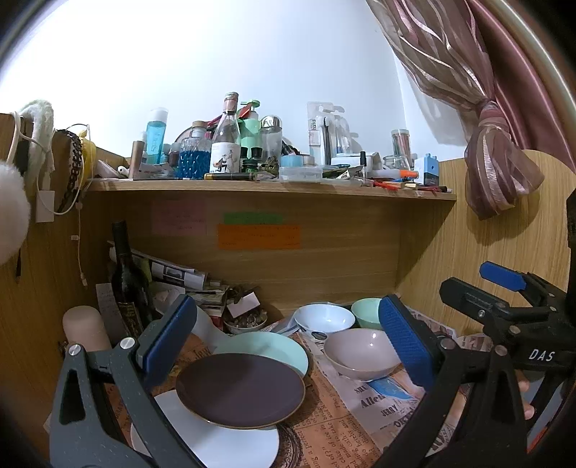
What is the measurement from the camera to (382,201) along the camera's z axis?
59.0 cm

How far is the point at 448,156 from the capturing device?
0.448 meters

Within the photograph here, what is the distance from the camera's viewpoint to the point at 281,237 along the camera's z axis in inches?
21.69

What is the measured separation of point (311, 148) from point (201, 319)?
452 millimetres

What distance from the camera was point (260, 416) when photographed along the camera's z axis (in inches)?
8.44

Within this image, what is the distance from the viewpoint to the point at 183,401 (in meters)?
0.219

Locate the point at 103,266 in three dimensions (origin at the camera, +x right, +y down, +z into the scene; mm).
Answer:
(-381, 71, 334)

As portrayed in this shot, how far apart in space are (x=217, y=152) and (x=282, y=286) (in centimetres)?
37.5

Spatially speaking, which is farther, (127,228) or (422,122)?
(422,122)

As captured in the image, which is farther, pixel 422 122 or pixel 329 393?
pixel 422 122

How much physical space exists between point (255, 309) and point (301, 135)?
458mm

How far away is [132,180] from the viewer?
0.917 feet

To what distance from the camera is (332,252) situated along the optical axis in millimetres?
581

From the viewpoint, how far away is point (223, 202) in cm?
51.4

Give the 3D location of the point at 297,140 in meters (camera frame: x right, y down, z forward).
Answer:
(0.027, -0.239, 0.542)

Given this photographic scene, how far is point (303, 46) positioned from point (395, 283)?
2.638ft

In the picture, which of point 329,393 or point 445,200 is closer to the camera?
point 329,393
